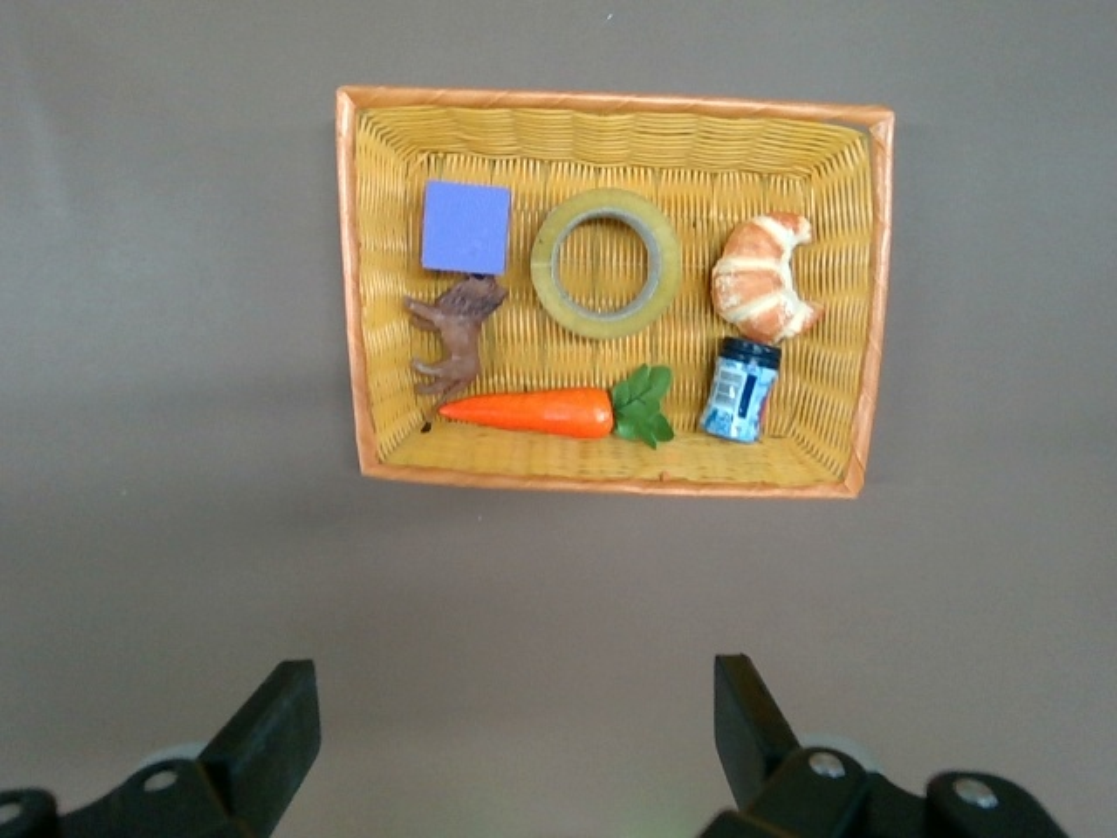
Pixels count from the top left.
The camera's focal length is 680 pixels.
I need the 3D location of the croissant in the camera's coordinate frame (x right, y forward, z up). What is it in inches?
(5.8, 20.1, 3.6)
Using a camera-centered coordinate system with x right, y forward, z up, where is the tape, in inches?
(1.7, 19.6, 6.3)
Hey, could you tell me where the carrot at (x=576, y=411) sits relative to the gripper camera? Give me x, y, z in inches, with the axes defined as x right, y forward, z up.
(0.5, 21.6, 0.3)
